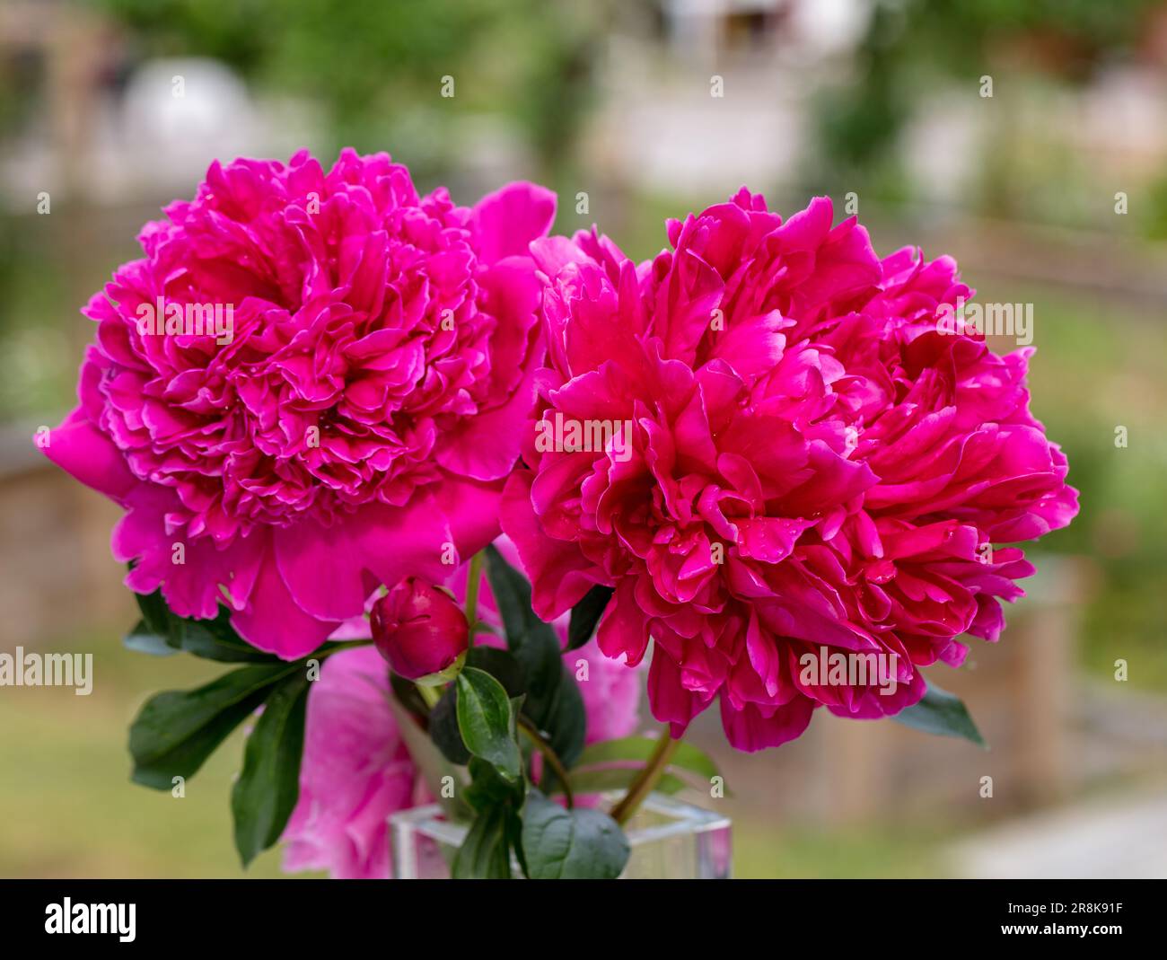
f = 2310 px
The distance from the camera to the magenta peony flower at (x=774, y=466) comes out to 23 in.
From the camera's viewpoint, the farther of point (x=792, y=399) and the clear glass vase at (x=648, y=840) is the clear glass vase at (x=648, y=840).
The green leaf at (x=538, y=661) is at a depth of 26 in.
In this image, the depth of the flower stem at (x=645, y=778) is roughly 26 in.
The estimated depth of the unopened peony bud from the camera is 24 in.
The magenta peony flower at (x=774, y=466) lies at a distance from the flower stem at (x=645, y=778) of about 5 in.
